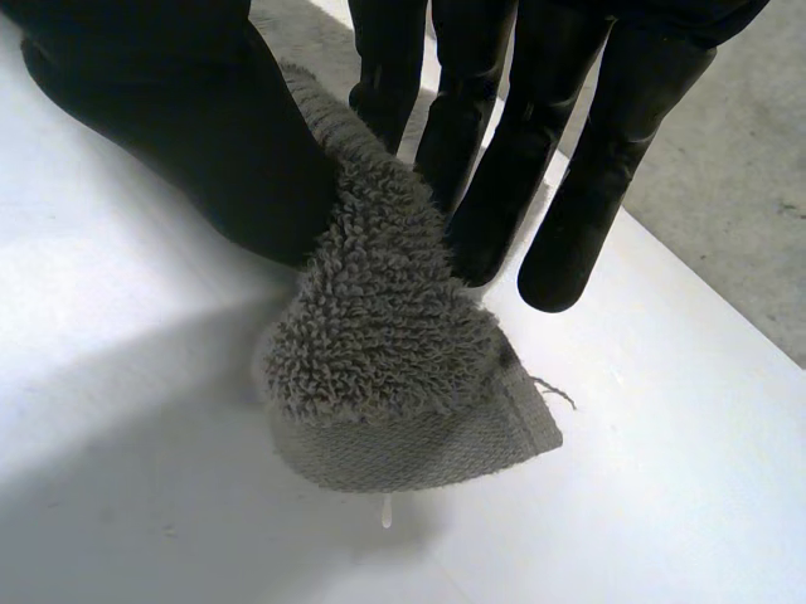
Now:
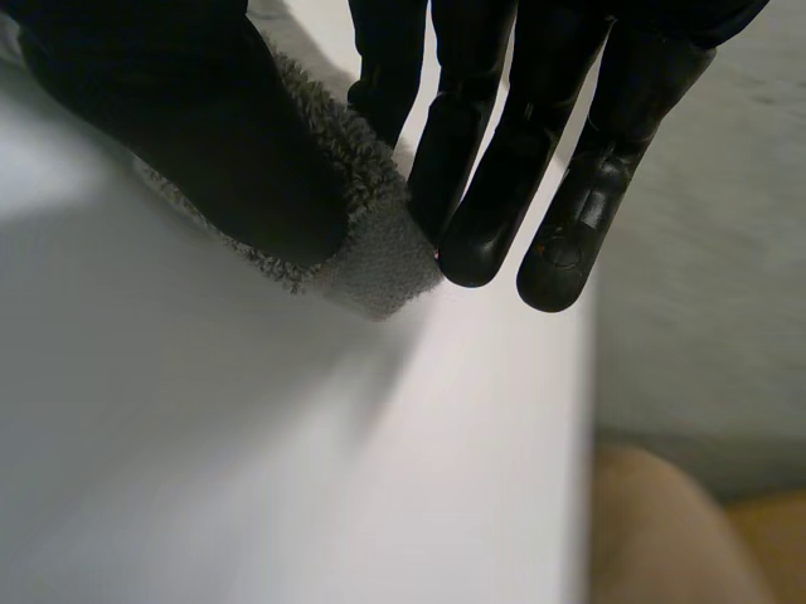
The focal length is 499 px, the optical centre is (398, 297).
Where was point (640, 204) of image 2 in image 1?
out of view
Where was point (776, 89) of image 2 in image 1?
out of view
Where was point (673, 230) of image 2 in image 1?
out of view
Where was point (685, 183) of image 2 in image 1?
out of view
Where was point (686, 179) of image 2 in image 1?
out of view
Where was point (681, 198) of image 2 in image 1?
out of view
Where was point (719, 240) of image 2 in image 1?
out of view
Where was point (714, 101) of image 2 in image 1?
out of view
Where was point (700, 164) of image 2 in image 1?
out of view
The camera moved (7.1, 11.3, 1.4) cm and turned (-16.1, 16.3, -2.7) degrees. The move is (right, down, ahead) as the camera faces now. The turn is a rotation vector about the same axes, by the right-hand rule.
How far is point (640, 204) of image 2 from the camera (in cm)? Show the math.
Match in image 1: out of view, so can't triangulate
Depth by eye ~ 62.0 cm
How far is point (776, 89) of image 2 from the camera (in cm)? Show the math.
Match in image 1: out of view, so can't triangulate
Depth by eye ~ 50.6 cm
